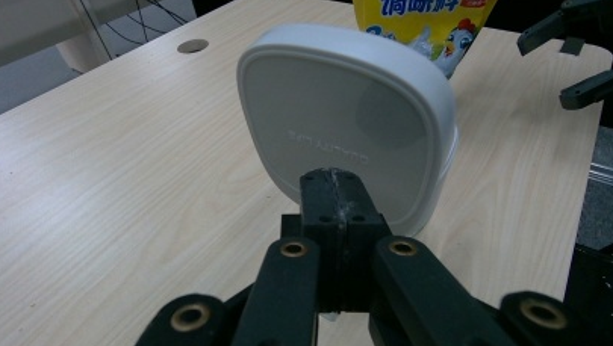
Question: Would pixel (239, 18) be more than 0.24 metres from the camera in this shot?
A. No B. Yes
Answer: B

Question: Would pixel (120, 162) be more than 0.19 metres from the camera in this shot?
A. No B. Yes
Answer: B

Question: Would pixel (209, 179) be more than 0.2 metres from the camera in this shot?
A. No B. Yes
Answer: B

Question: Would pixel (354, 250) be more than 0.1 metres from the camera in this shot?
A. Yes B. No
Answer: B

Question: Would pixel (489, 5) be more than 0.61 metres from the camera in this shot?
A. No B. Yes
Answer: A

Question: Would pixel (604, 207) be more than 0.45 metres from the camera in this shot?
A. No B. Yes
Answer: B

